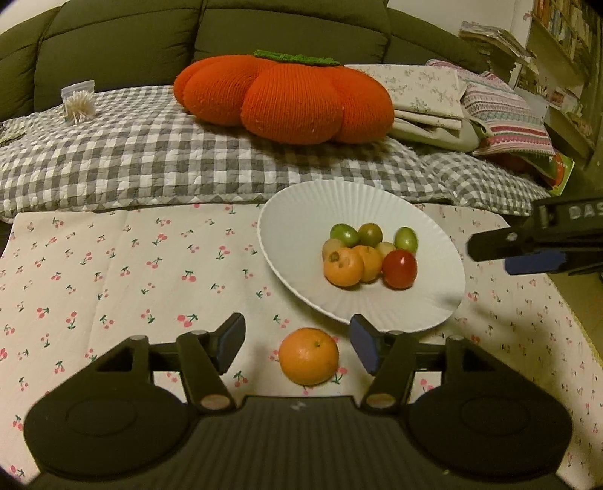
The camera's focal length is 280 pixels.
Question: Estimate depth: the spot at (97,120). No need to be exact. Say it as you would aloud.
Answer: fourteen inches

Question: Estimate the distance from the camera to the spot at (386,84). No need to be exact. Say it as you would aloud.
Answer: twenty-two inches

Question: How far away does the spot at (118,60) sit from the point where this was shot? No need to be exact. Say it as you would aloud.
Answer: twenty-one inches

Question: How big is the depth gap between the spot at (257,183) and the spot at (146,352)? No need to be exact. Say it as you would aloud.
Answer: ten inches

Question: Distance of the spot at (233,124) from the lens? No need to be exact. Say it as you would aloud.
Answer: thirteen inches

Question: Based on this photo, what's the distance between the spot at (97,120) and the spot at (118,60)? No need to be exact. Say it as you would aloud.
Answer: sixteen inches

